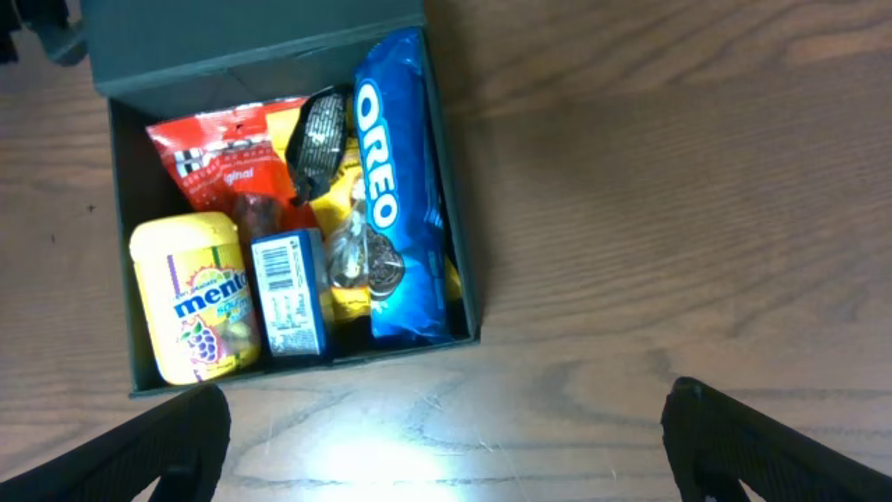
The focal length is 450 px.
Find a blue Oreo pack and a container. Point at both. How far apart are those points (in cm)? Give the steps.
Blue Oreo pack: pixel (404, 243), depth ~ 23.7 cm
Container: pixel (184, 246), depth ~ 24.2 cm
Offset across the image ~ 11.9 cm
Depth offset = 24.2 - 23.7 = 0.5 cm
Distance = sqrt(offset across the image**2 + depth offset**2) = sqrt(11.9**2 + 0.5**2) = 11.9 cm
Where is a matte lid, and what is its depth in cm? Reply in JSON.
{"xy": [159, 41], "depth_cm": 27.0}
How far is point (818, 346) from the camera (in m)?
0.292
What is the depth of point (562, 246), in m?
0.314
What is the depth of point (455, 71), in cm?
33.3
